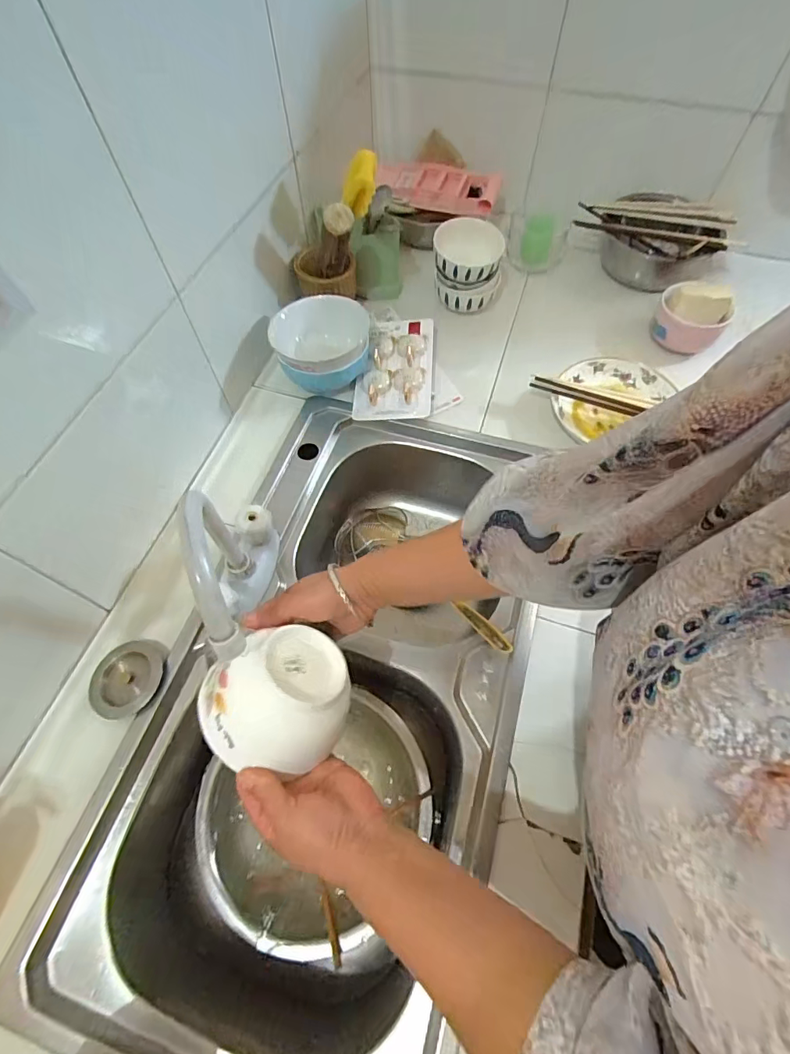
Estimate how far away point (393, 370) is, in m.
0.717
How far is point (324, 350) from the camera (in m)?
0.668
